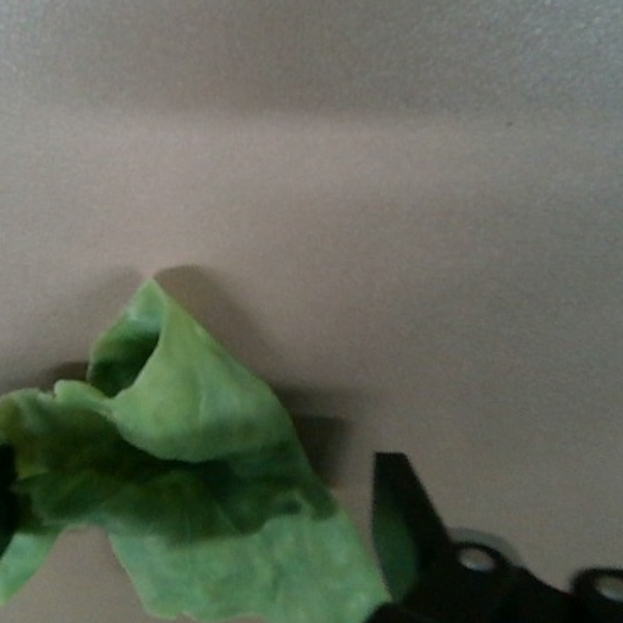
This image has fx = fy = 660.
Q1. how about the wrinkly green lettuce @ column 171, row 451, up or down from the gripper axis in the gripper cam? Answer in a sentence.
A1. For the fingers to point right at the wrinkly green lettuce @ column 171, row 451, the wrist-cam view says move up.

